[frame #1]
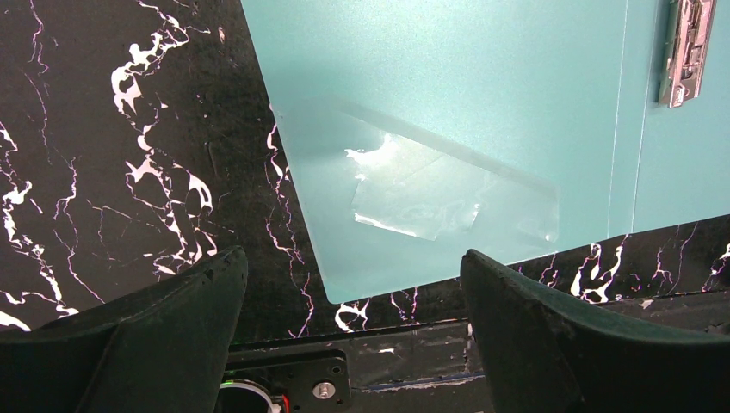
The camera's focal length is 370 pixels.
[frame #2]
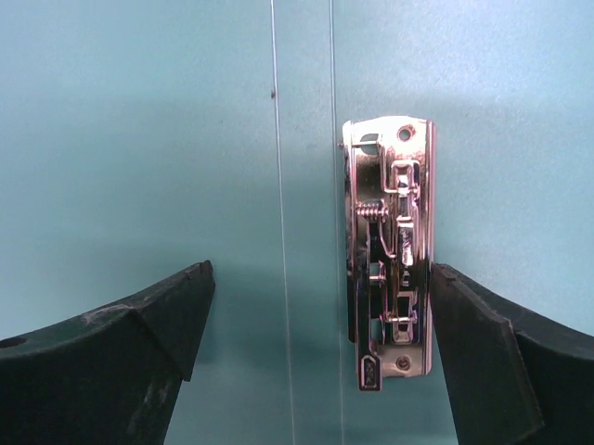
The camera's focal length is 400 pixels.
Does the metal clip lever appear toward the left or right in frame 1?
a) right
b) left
a)
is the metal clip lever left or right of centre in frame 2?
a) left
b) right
b)
